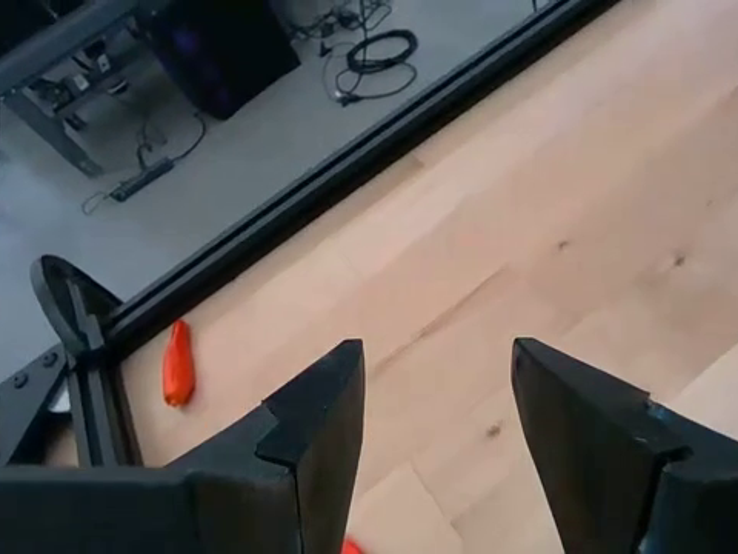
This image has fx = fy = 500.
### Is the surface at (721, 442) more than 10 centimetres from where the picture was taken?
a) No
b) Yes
a) No

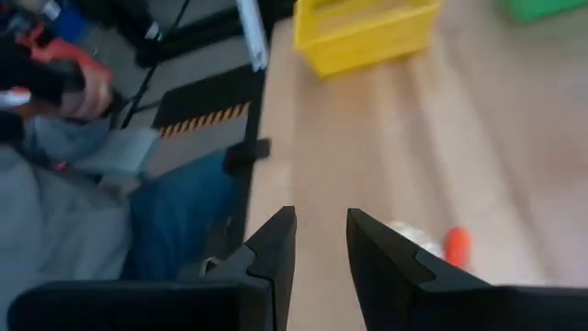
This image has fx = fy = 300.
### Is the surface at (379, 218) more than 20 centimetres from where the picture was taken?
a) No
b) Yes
b) Yes

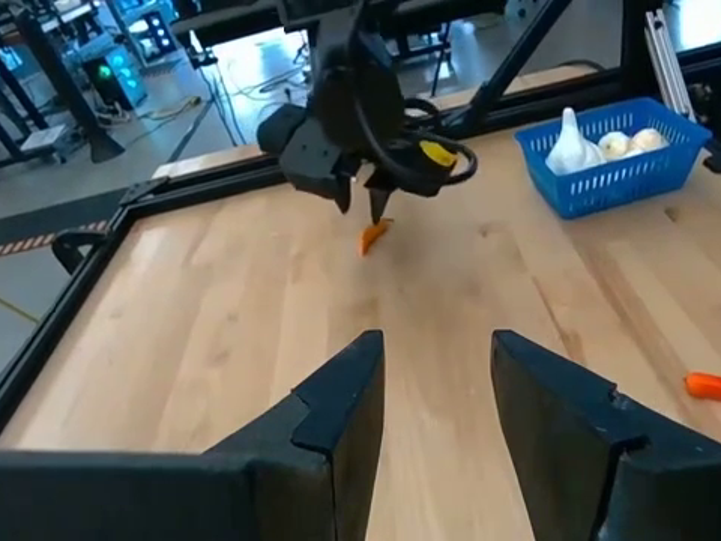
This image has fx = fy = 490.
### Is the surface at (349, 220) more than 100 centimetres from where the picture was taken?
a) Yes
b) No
b) No

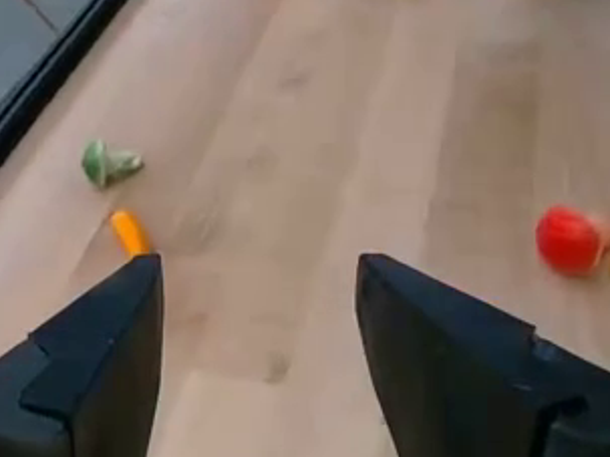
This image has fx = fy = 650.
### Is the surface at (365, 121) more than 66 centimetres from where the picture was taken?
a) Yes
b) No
b) No

